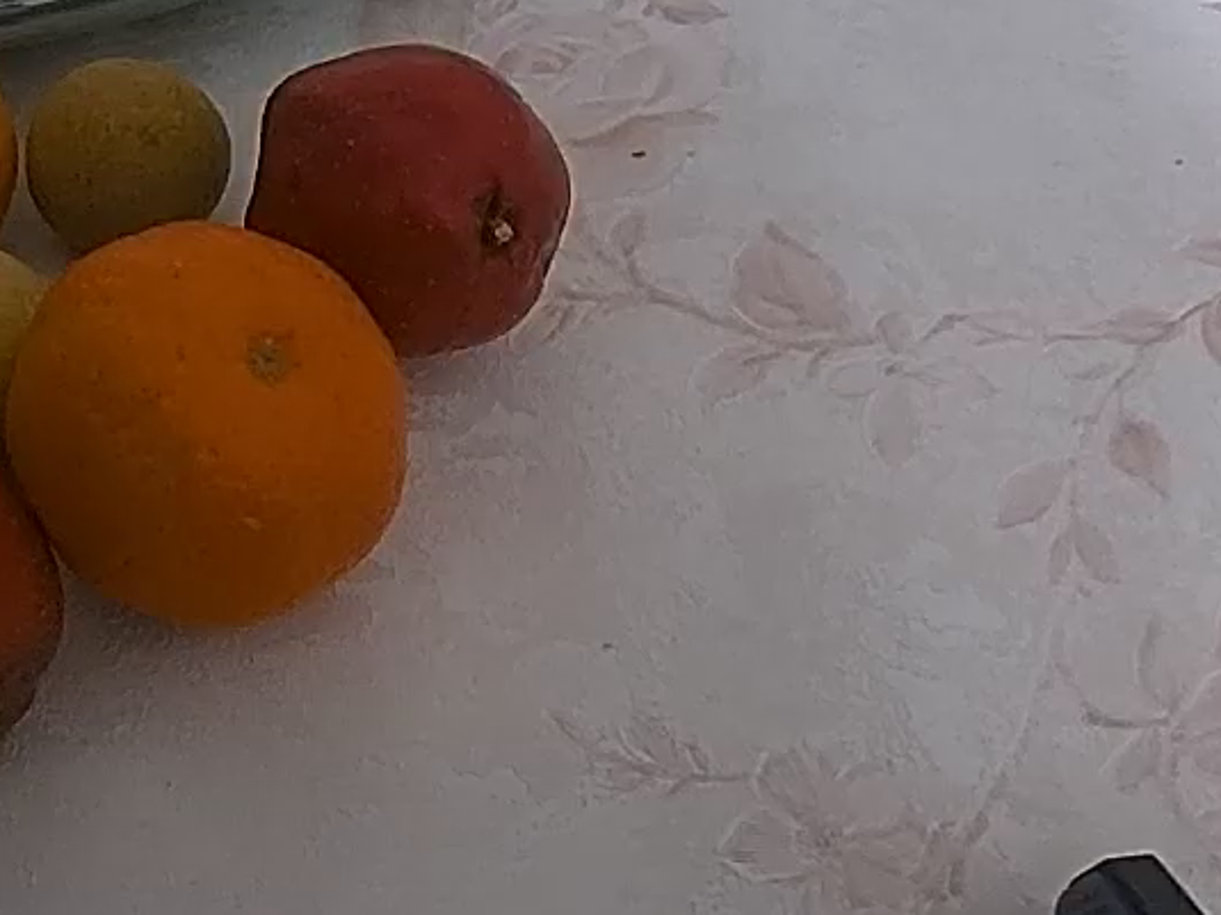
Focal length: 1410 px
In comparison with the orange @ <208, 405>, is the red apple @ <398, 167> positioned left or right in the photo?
Right

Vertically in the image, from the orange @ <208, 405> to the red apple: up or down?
Up

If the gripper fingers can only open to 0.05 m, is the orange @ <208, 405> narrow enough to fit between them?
Yep

